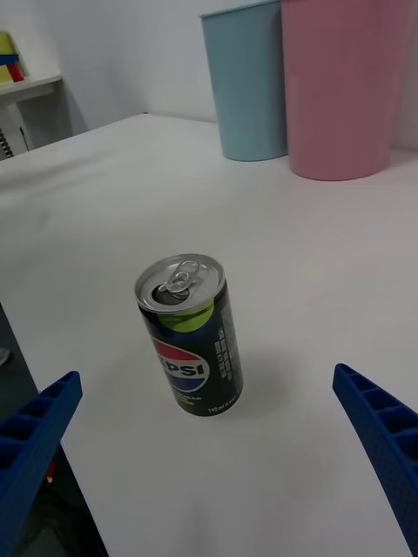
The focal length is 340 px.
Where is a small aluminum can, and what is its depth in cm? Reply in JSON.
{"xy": [191, 345], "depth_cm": 18.6}
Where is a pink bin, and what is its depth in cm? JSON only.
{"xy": [344, 88], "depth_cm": 41.7}
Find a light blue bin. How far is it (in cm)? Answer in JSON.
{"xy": [246, 81], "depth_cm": 52.6}
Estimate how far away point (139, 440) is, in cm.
22.7
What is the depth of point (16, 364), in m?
0.317
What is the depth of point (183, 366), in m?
0.198
